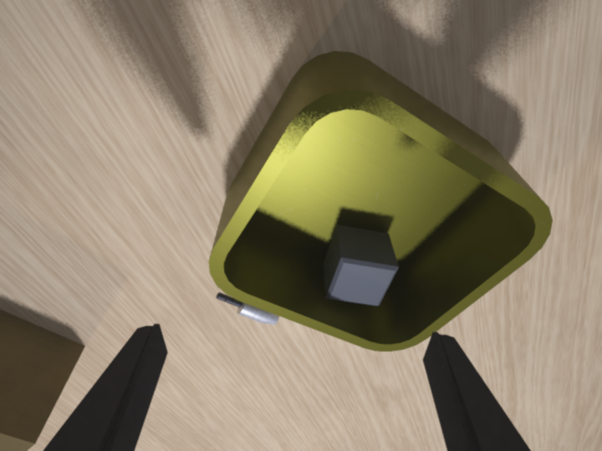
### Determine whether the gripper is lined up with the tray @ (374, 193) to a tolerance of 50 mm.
Yes.

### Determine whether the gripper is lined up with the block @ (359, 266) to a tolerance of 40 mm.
Yes.

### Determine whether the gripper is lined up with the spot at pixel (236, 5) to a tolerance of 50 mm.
No.

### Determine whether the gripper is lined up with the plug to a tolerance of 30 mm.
No.

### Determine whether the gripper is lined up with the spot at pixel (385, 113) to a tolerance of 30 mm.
No.

